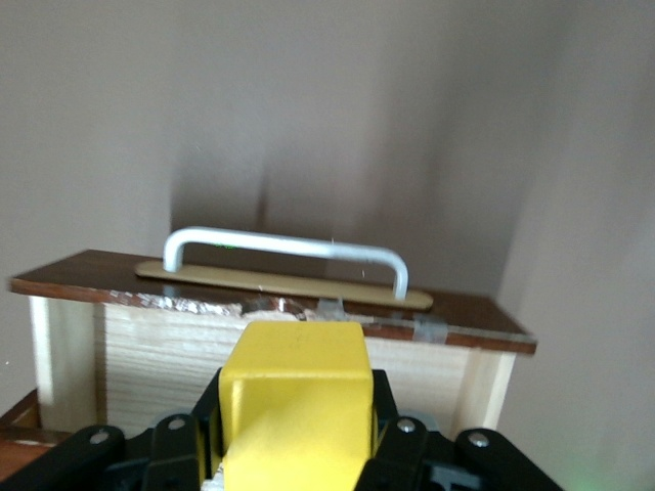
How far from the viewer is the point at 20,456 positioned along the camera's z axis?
0.782 feet

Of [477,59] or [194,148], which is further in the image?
[194,148]

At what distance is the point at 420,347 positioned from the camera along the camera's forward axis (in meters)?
0.313

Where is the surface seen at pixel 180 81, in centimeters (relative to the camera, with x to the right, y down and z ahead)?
(-14.5, -16.2, 38.3)

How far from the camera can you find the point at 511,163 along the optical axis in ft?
1.296

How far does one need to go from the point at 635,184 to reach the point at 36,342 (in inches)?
21.16

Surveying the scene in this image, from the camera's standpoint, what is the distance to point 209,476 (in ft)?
0.419

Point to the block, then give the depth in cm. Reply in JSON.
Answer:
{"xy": [298, 404], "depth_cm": 14.2}

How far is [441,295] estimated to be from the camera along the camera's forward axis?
30.6cm

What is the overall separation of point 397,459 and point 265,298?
169 millimetres

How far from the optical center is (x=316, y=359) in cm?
15.2

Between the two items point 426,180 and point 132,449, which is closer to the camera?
point 132,449

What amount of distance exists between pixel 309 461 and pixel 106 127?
0.390 m

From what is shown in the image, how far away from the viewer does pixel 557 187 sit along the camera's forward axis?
0.401 meters

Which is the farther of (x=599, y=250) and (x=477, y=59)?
(x=599, y=250)

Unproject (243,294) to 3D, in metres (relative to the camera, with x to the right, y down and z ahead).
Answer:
(-0.057, 0.031, 0.258)

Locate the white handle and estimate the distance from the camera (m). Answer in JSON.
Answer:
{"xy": [286, 243], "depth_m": 0.268}

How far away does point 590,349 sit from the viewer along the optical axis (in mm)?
449

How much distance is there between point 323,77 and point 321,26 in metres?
0.045
